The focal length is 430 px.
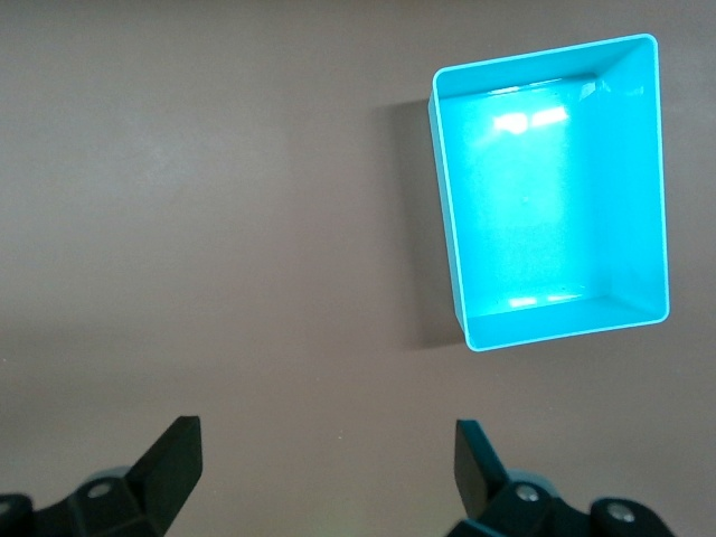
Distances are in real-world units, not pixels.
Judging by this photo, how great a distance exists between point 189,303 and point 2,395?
31.5cm

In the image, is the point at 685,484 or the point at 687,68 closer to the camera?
the point at 687,68

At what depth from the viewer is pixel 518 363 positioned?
62.4 cm

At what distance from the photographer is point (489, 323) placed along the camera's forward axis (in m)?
0.584

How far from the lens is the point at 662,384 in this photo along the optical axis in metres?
0.629

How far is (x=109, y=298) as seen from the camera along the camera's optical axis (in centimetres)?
60.8

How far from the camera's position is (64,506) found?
0.101 m

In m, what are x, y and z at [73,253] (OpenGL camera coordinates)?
(-0.400, 0.024, -0.598)

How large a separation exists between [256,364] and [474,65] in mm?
476

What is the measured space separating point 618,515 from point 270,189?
21.59 inches

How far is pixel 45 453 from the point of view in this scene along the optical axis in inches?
25.34

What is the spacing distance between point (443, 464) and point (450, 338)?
198 millimetres

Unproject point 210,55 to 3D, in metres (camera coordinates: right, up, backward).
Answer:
(-0.195, 0.280, -0.559)

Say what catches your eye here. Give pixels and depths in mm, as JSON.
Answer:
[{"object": "bin", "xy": [446, 201], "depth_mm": 523}]

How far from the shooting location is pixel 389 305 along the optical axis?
0.611 meters

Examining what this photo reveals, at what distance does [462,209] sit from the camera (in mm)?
591
